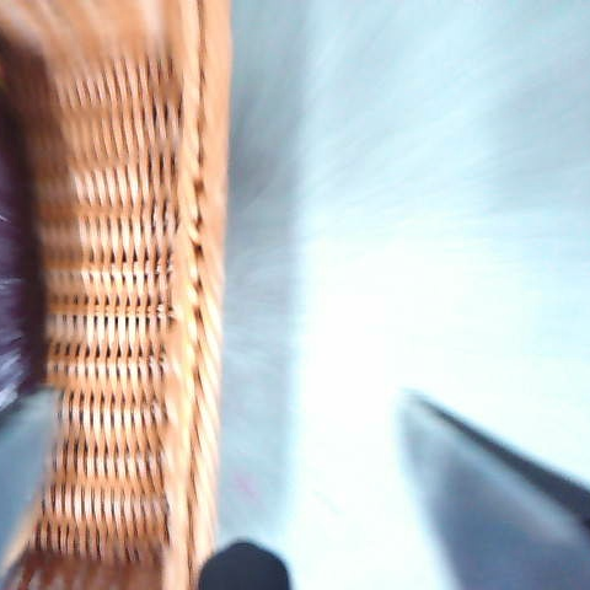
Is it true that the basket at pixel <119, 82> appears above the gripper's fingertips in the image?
Yes.

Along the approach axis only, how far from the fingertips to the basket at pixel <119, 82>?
5.4 inches.

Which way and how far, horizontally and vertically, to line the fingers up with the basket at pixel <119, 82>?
Left: 1.9 inches; up: 2.8 inches.

